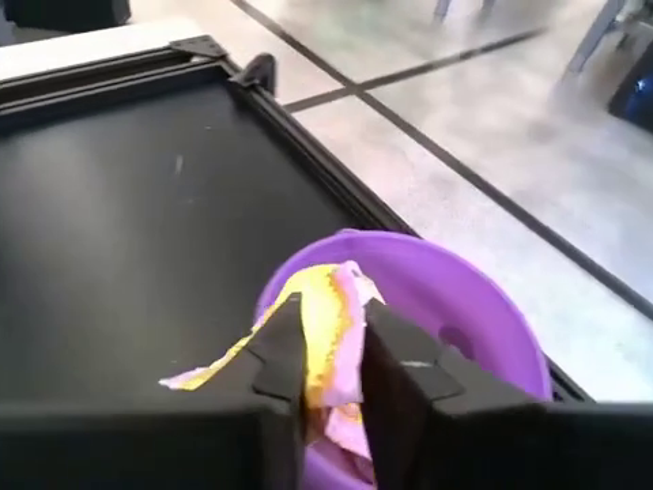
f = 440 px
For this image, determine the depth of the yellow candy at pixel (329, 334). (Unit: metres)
~0.089 m

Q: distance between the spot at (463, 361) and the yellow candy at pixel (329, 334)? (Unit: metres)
~0.027 m

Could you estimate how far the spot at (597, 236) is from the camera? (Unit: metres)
~1.780 m

